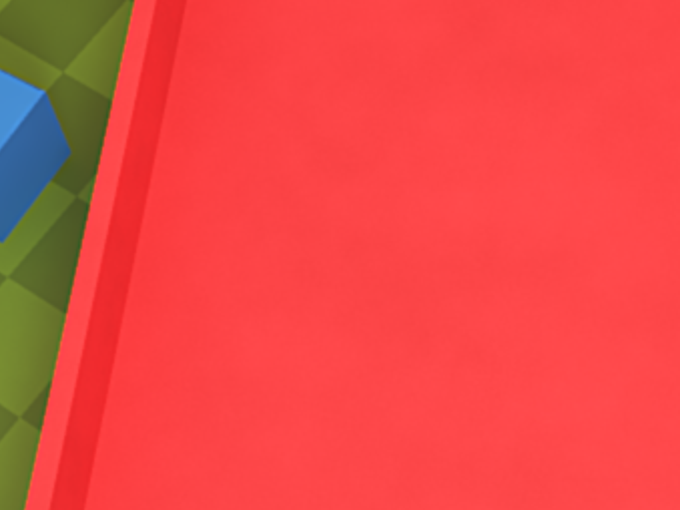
Q1. Please report the distance between the lens and the tray at (498, 274). Answer in centimetres.
A1. 53.2 cm from the camera.

Q2. Please report the distance between the lens and the surface at (620, 354). Answer in centimetres.
A2. 51.8 cm from the camera.

Q3. Please report the distance between the lens and the surface at (568, 109). Answer in centimetres.
A3. 55.5 cm from the camera.

Q4. Please report the distance between the lens and the surface at (37, 111). Answer in centimetres.
A4. 54.2 cm from the camera.

Q5. Please report the distance between the lens and the surface at (524, 35). Answer in centimetres.
A5. 56.8 cm from the camera.

Q6. Please report the distance between the lens and the surface at (598, 183). Answer in centimetres.
A6. 54.2 cm from the camera.

